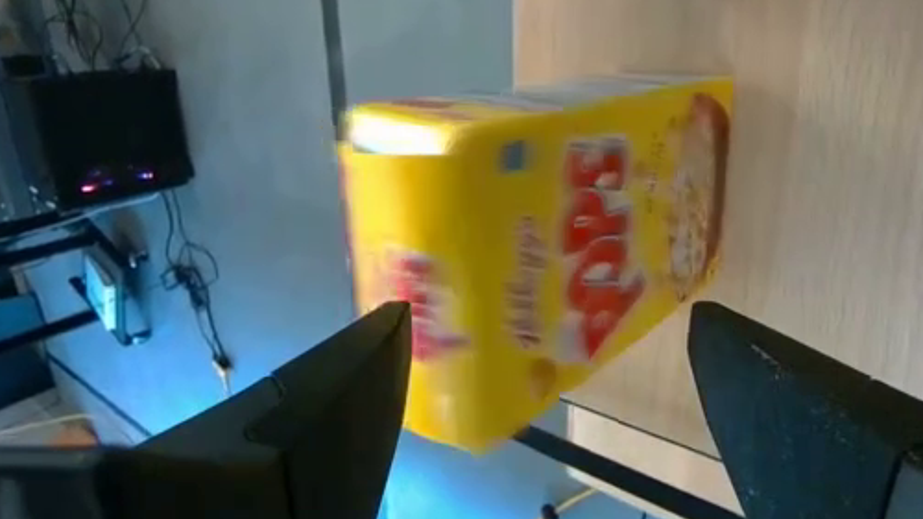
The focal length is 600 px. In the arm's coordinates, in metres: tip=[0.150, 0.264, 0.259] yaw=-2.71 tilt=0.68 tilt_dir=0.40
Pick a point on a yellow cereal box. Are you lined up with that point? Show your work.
Yellow cereal box: at (534, 194)
Where the gripper would land if lowered straight down: (760, 193)
Offset right in the picture ≈ -0.018 m
Offset up in the picture ≈ 0.019 m
Picture right, in the arm's axes = (cos(yaw), sin(yaw)) = (cos(-2.71), sin(-2.71)) = (-0.908, -0.418)
Picture up, in the arm's axes = (-sin(yaw), cos(yaw)) = (0.418, -0.908)
Move = offset right · picture right + offset up · picture up = -0.018 · (-0.908, -0.418) + 0.019 · (0.418, -0.908) = (0.024, -0.010) m
New position = tip + move = (0.150, 0.264) + (0.024, -0.010) = (0.174, 0.254) m
Distance to move = √(0.024² + (-0.010)²) = 0.026 m
Lined up (within 0.02 m)? 0.026 ≥ 0.02, so no
